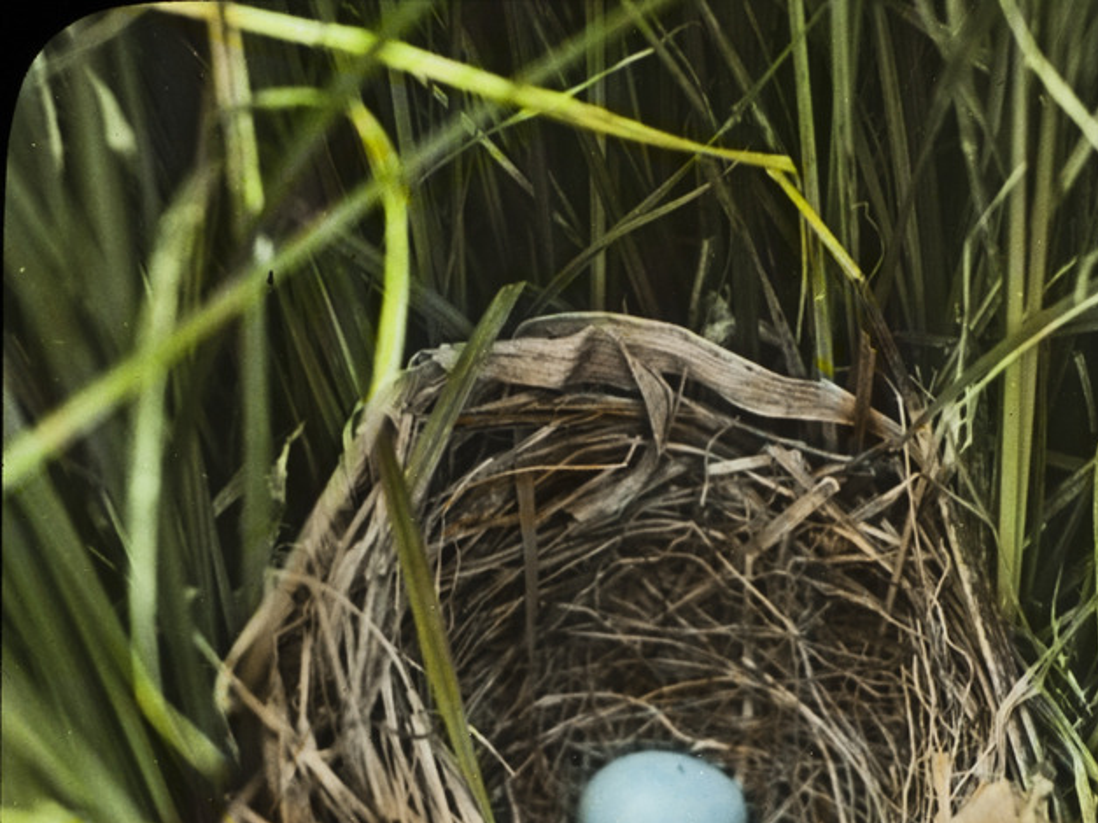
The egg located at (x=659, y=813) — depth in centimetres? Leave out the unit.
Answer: 29.9
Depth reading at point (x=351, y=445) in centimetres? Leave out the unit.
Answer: 24.5
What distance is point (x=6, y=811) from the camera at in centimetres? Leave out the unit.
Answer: 22.6
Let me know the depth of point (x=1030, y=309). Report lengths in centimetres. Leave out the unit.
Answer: 24.0
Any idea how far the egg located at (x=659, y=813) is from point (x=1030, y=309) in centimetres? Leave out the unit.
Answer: 10.1
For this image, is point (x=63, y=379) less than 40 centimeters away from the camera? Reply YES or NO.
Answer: YES.
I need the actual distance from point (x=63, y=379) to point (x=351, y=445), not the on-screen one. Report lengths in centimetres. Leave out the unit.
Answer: 3.7
